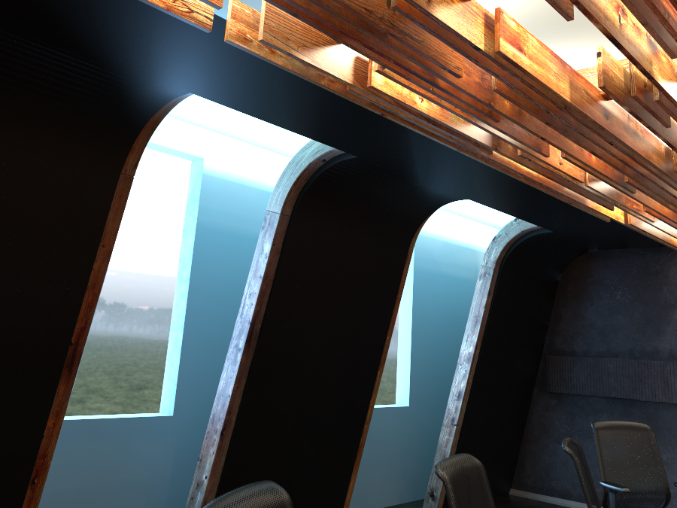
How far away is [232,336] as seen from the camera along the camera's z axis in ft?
17.3

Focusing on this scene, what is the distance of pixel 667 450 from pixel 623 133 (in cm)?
527

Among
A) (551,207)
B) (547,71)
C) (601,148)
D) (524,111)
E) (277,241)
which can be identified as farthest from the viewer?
(551,207)

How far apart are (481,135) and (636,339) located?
5183mm

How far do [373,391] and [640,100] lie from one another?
13.2 feet

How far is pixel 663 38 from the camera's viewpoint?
97.8 inches

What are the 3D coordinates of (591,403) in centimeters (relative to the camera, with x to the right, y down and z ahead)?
(308, 180, 825)

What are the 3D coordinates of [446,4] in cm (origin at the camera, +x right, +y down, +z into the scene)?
(42, -97, 248)

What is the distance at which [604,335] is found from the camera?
8.23m

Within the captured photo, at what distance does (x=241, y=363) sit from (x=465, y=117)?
2692mm

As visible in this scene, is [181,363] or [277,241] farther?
[181,363]

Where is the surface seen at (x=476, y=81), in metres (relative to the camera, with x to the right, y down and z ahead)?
(0.69, -0.85, 3.18)

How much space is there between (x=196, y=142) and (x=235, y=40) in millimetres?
3328

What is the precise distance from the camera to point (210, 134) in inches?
240

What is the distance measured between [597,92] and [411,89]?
43.0 inches

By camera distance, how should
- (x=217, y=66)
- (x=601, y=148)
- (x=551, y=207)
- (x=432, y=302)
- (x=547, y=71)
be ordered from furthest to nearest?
1. (x=432, y=302)
2. (x=551, y=207)
3. (x=601, y=148)
4. (x=217, y=66)
5. (x=547, y=71)

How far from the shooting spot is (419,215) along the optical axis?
611cm

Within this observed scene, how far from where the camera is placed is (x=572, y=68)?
322cm

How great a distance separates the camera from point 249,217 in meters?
6.42

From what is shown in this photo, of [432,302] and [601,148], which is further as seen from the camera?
[432,302]

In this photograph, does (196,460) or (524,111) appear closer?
(524,111)

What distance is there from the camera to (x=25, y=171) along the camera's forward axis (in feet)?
12.1

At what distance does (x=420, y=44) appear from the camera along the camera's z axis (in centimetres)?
271
